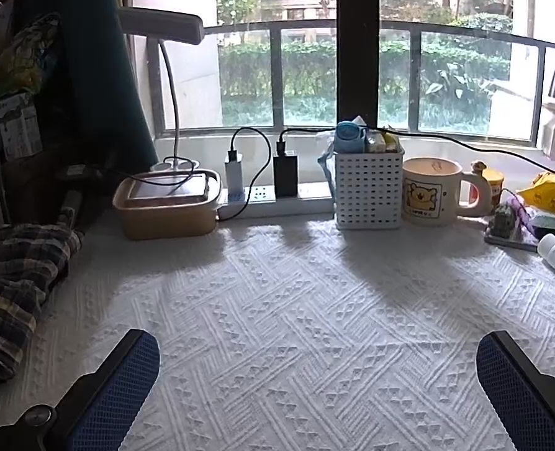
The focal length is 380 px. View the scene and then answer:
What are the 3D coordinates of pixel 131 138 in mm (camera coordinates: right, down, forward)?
(-252, -146, 609)

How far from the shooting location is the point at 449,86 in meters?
1.86

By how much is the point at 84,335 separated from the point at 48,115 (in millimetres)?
423

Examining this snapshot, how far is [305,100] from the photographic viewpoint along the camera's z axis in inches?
81.57

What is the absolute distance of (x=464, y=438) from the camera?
0.22m

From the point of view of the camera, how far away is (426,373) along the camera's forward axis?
0.29 m

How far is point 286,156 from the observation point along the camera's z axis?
22.70 inches

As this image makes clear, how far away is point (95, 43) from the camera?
1.685ft

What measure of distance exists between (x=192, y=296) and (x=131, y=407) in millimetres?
339

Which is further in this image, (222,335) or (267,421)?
(222,335)

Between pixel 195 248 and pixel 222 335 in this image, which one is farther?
pixel 195 248

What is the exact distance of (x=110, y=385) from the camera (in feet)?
0.27

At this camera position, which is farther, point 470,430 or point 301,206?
point 301,206

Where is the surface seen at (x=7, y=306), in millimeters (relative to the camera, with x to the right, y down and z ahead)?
(-274, 80, 307)

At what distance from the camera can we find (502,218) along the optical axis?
1.463 ft

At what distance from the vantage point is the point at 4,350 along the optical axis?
27.5cm

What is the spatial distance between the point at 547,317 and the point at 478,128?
1981 millimetres

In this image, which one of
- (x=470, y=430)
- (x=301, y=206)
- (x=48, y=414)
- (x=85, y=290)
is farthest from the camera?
(x=301, y=206)

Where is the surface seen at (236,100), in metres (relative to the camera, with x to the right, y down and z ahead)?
(-0.248, -0.719, 2.121)

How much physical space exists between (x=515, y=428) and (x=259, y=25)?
7.110 ft

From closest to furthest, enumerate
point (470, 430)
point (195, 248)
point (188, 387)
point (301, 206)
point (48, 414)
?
point (48, 414), point (470, 430), point (188, 387), point (195, 248), point (301, 206)

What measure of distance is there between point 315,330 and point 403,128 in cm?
189.0

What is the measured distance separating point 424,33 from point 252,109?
105.7cm
